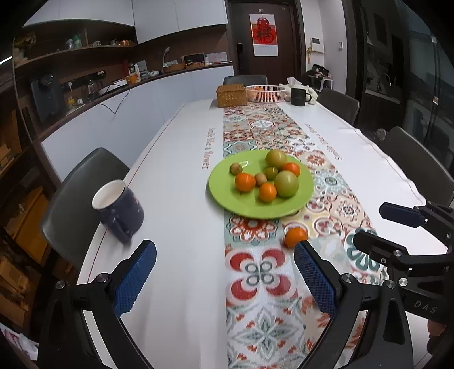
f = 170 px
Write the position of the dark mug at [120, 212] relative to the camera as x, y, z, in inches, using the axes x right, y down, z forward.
(-7.0, 1.3, 10.3)
